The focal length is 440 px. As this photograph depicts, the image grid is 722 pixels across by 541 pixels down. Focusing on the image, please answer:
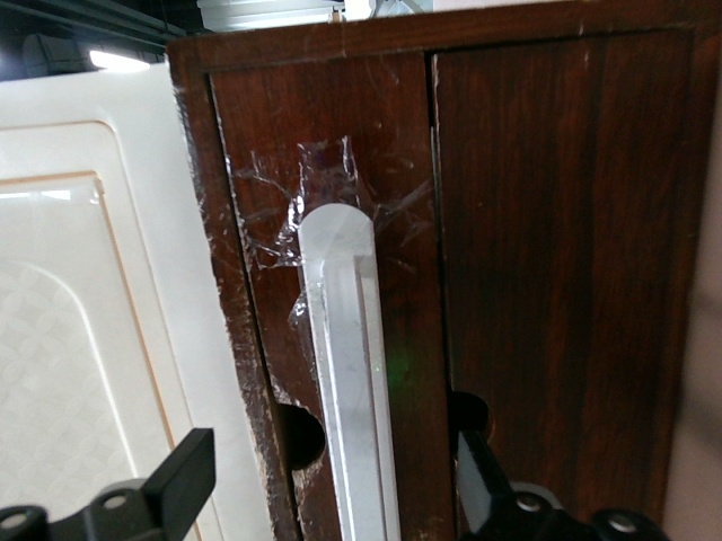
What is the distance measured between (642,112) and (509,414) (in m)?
0.141

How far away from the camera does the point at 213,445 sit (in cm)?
14.6

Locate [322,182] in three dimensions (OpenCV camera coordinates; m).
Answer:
(-0.017, -0.037, 0.172)

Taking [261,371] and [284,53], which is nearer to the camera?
[284,53]

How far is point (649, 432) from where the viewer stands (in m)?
0.217

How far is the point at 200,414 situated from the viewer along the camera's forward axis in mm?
213

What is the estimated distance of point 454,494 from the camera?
0.739 feet

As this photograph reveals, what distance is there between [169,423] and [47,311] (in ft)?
0.247

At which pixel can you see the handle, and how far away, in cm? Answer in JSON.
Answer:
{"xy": [344, 337], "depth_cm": 15.9}

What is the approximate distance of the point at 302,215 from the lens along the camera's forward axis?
17.6 cm

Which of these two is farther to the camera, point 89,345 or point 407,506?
point 407,506

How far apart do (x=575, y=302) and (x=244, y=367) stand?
15.0 centimetres

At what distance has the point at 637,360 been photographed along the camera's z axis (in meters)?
0.203

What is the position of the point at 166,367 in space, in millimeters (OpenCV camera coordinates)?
(-93, 43, 204)

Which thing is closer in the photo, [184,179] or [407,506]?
[184,179]

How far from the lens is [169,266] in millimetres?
189

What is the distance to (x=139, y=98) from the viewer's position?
0.168 meters

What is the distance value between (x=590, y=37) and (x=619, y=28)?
11 millimetres
